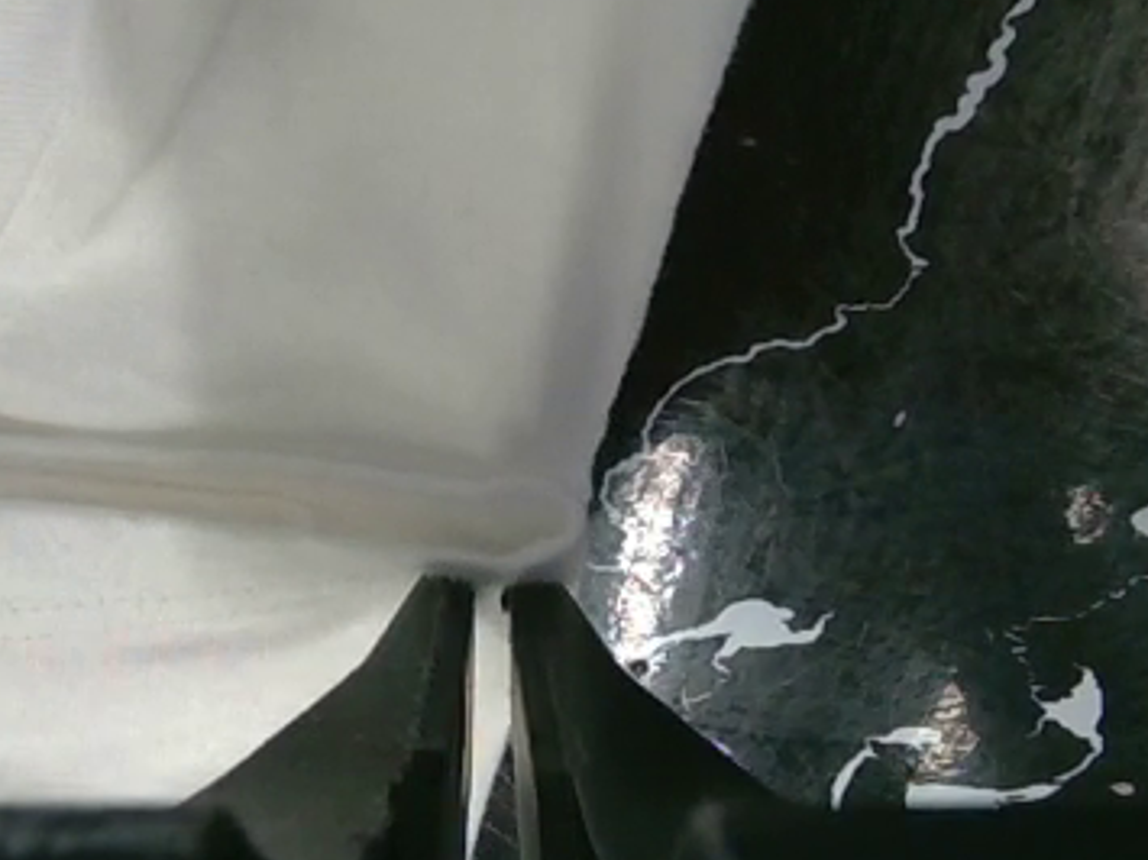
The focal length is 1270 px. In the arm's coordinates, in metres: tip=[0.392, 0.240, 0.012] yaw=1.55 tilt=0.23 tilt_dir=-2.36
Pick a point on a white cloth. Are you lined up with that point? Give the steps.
White cloth: at (43, 75)
Going straight down, the gripper lands at: (489, 592)
Error right in the image ≈ -0.040 m
Error up in the image ≈ 0.062 m
Image right, in the arm's axes = (cos(yaw), sin(yaw)) = (cos(1.55), sin(1.55)) = (0.021, 1.000)
Image up, in the arm's axes = (-sin(yaw), cos(yaw)) = (-1.000, 0.021)
Move = error right * image right + error up * image up = -0.040 * (0.021, 1.000) + 0.062 * (-1.000, 0.021) = (-0.063, -0.039) m
New position = tip + move = (0.392, 0.240) + (-0.063, -0.039) = (0.329, 0.201) m
Length of the move = sqrt((-0.063)^2 + (-0.039)^2) = 0.074 m
Lined up (within 0.02 m)? 0.074 >= 0.02, so no
